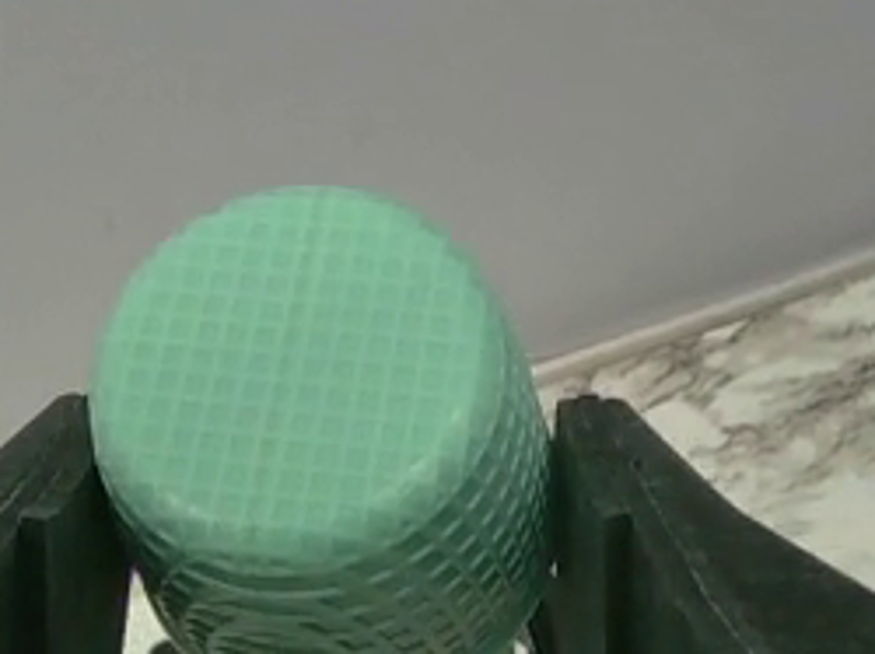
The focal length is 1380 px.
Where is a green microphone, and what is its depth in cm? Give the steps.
Position in the image: (320, 442)
Endpoints: (139, 565), (541, 409)
Size in the image = √((541 − 139)² + (565 − 409)²) = 431 px
True size ≈ 3.8 cm
Distance = focal length × true size / size in the image = 1380 × 3.8 / 431 = 12.2 cm
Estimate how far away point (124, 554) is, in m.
0.125
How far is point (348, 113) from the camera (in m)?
0.446
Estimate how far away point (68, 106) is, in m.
0.408
